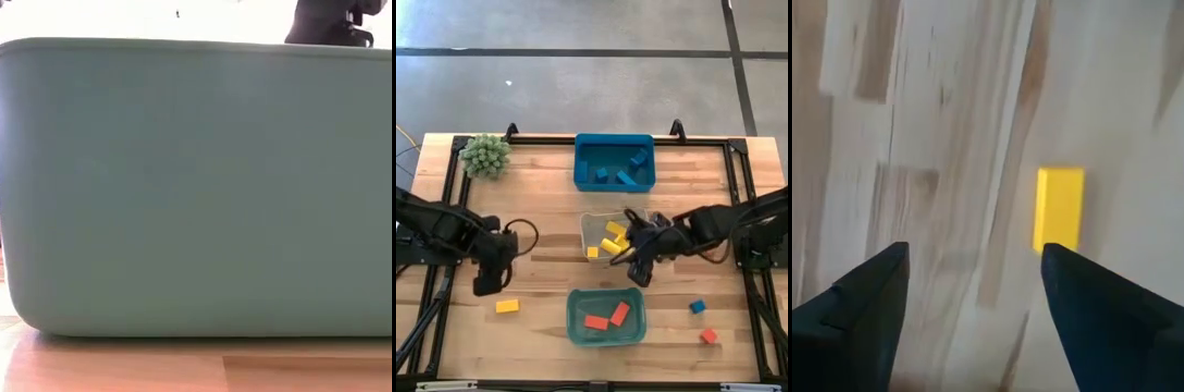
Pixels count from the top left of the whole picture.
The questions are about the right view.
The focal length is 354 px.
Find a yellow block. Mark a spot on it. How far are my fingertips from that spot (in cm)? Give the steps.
Where the fingertips would meet: at (982, 261), depth: about 11.0 cm
Yellow block: at (1059, 207), depth: about 24.6 cm
Forward = object depth - fingertip depth = 24.6 - 11.0 = 13.6 cm
Right of the fingertips: about 6.6 cm
Down from the fingertips: about -1.3 cm
Total distance = sqrt(forward^2 + right^2 + down^2) = sqrt(13.6^2 + 6.6^2 + (-1.3)^2) = 15.2 cm
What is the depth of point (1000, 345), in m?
0.28
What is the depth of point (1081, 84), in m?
0.24
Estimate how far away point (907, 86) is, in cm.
23.4
